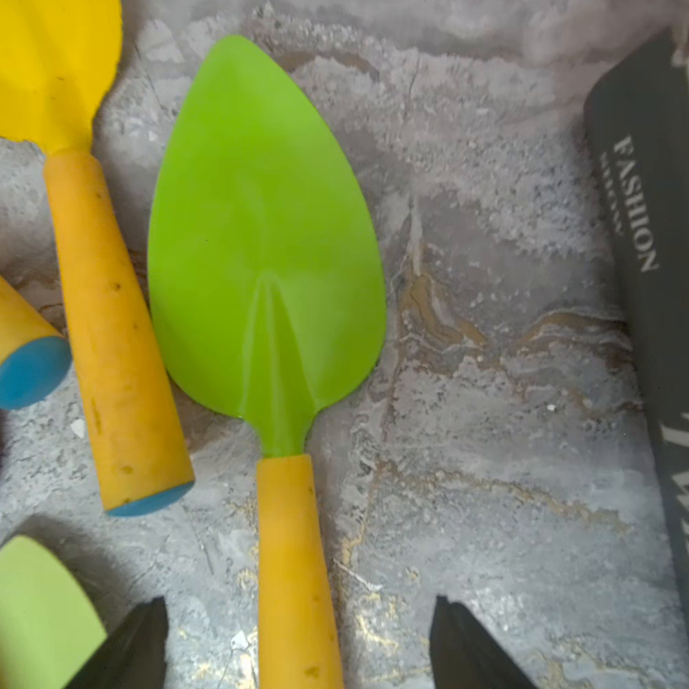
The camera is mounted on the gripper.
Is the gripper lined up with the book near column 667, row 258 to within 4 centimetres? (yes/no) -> no
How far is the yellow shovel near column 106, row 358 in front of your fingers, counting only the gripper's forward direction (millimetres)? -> 54 millimetres
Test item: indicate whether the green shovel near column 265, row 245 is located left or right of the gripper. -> left
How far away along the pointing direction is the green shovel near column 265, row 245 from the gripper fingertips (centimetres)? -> 7.6 centimetres
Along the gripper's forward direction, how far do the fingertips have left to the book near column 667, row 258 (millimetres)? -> 43 millimetres
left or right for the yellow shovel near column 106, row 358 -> left
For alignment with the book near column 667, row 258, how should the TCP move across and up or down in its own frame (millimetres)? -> right by 83 millimetres, up by 61 millimetres
